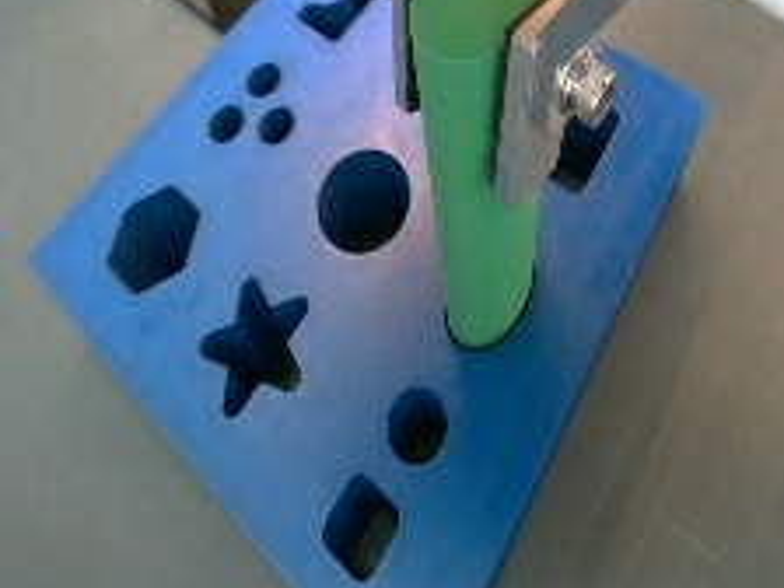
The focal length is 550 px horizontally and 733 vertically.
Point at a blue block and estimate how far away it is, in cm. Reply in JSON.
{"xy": [390, 484], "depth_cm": 20.3}
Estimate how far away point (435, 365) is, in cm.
22.0
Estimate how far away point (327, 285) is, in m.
0.238
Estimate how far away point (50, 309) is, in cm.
30.0
